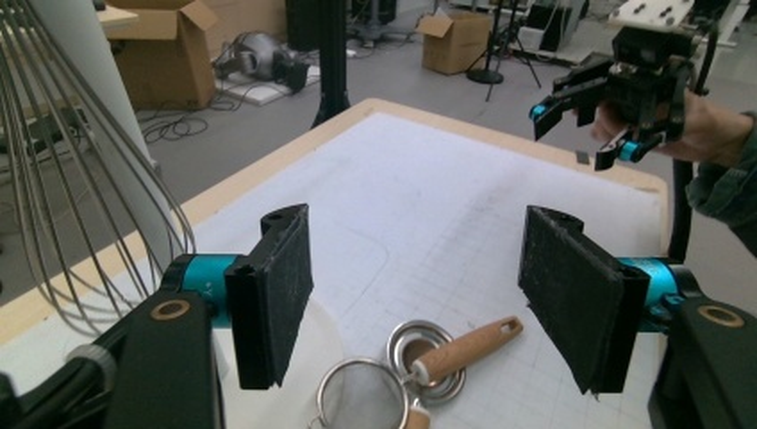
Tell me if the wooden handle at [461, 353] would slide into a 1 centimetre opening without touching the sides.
no

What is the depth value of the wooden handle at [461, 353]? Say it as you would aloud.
thirty-two centimetres

